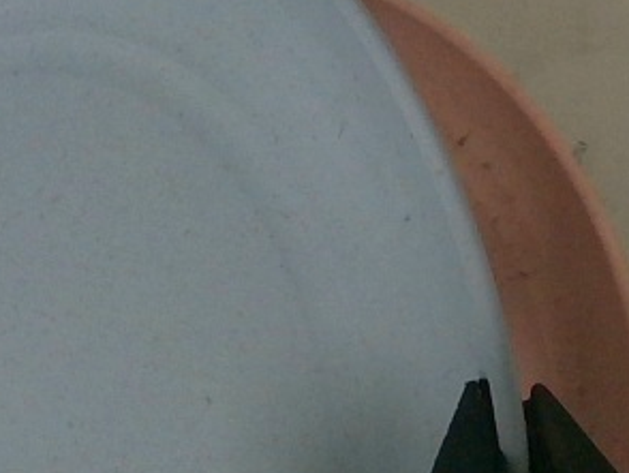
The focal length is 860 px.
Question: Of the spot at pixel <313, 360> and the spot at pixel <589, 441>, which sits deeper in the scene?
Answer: the spot at pixel <313, 360>

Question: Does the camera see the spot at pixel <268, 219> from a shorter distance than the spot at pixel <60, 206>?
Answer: yes

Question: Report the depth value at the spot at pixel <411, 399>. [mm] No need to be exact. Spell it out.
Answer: one hundred twelve millimetres

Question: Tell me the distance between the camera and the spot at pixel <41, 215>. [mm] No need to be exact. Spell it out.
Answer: one hundred fifty-three millimetres

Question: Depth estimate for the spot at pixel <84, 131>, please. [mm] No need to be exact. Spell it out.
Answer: one hundred fifty-one millimetres

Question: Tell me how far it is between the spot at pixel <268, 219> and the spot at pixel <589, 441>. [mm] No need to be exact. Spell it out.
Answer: sixty-two millimetres

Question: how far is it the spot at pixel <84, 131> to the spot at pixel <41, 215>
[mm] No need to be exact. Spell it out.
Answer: sixteen millimetres

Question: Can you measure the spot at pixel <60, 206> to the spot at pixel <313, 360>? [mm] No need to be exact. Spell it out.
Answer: fifty-six millimetres

